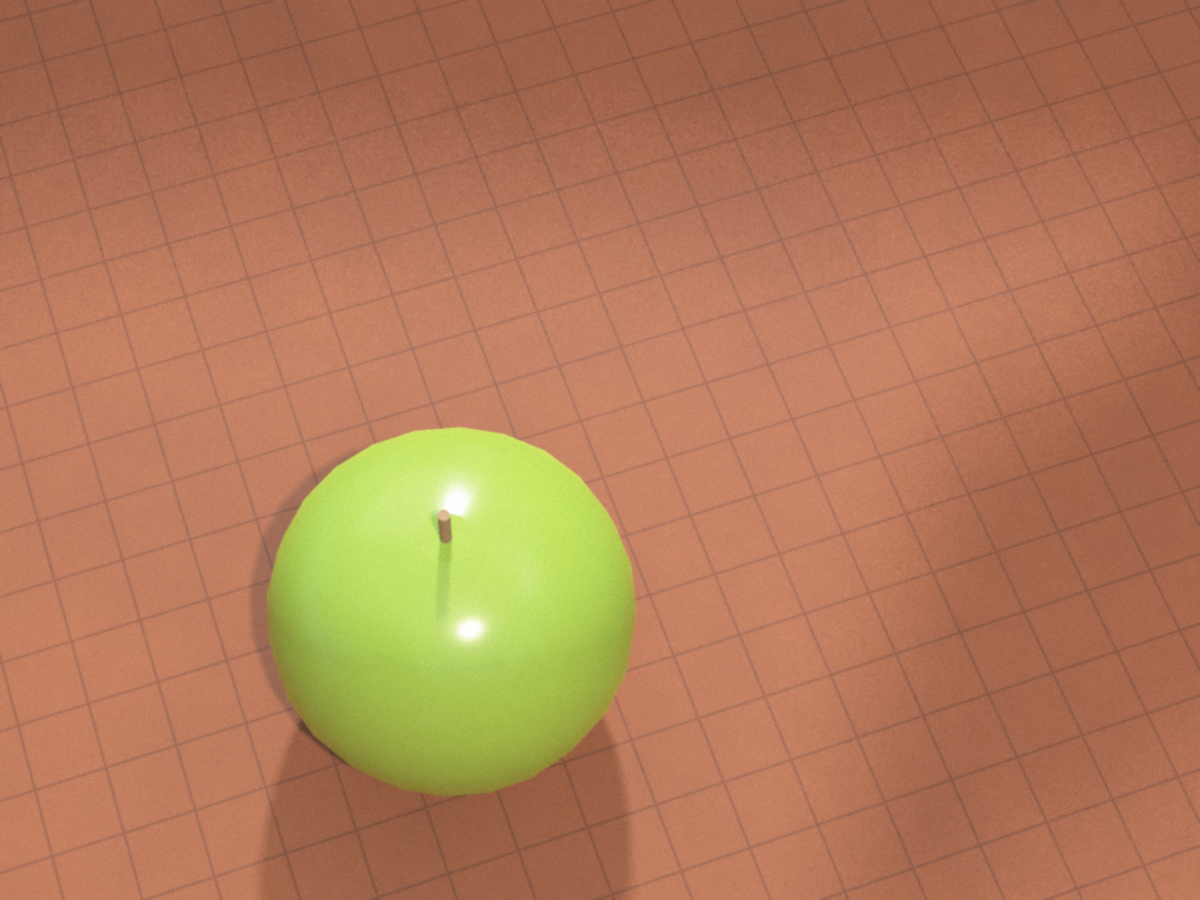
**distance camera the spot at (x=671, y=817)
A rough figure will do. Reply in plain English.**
Along the camera's viewing axis, the spot at (x=671, y=817) is 52 cm out.

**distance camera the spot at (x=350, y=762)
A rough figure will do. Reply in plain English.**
Along the camera's viewing axis, the spot at (x=350, y=762) is 49 cm out.

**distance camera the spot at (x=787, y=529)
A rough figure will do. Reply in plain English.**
Along the camera's viewing axis, the spot at (x=787, y=529) is 55 cm out.

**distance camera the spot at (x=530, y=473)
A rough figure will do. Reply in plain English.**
Along the camera's viewing axis, the spot at (x=530, y=473) is 49 cm out.

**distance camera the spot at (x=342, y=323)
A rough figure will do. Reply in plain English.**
Along the camera's viewing axis, the spot at (x=342, y=323) is 58 cm out.

